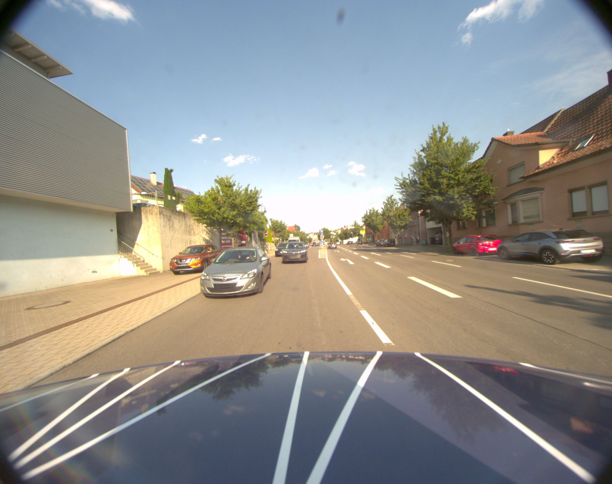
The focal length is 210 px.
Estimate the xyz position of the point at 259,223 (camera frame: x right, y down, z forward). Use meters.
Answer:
(-5.37, -2.31, 24.14)

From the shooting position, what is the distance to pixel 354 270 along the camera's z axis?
11592 mm

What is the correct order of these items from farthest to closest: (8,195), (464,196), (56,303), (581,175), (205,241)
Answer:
(205,241)
(464,196)
(581,175)
(8,195)
(56,303)

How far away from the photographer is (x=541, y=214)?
44.1ft

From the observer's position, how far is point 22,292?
8.85 meters

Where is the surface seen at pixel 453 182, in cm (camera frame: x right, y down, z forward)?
(1078, -454, 1581)

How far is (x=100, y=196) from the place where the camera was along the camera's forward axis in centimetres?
1130

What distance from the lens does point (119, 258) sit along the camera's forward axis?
13.2 meters

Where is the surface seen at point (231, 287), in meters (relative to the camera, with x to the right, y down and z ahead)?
(-2.19, 1.23, 6.21)

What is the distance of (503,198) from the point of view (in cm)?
1647

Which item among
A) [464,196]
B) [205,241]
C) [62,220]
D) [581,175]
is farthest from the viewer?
[205,241]

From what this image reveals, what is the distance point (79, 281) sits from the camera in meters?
11.0

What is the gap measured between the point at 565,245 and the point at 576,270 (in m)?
1.05

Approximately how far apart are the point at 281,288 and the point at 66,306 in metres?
6.47

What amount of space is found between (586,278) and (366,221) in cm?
4294

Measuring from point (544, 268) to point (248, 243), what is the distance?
74.5 feet

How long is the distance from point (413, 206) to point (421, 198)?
1.19 m

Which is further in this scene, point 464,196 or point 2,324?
point 464,196

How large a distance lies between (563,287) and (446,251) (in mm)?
14056

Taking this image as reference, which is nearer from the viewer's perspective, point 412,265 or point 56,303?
point 56,303

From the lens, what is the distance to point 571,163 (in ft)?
36.1

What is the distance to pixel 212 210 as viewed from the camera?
14.2m

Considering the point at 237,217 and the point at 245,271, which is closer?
the point at 245,271
